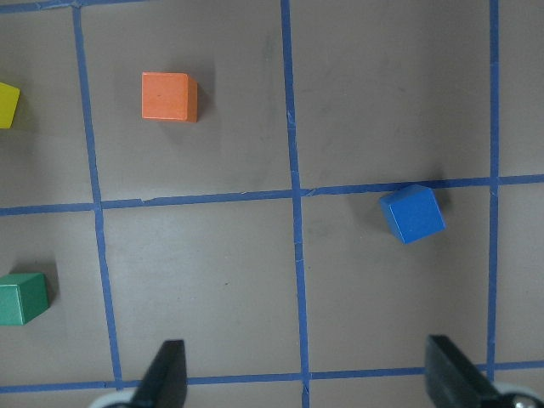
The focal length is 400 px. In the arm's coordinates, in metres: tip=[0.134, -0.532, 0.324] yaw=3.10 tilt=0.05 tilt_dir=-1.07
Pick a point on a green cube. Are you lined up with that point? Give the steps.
Green cube: at (23, 292)
Going straight down, the gripper lands at: (291, 232)
Error right in the image ~ -0.313 m
Error up in the image ~ -0.060 m
Image right, in the arm's axes = (cos(yaw), sin(yaw)) = (cos(3.10), sin(3.10)) = (-0.999, 0.042)
Image up, in the arm's axes = (-sin(yaw), cos(yaw)) = (-0.042, -0.999)
Move = error right * image right + error up * image up = -0.313 * (-0.999, 0.042) + (-0.060) * (-0.042, -0.999) = (0.315, 0.047) m
Target = tip + move = (0.134, -0.532) + (0.315, 0.047) = (0.449, -0.485) m
Distance to move = sqrt(0.315**2 + 0.047**2) = 0.318 m
Lined up (within 0.02 m)? 0.318 >= 0.02, so no
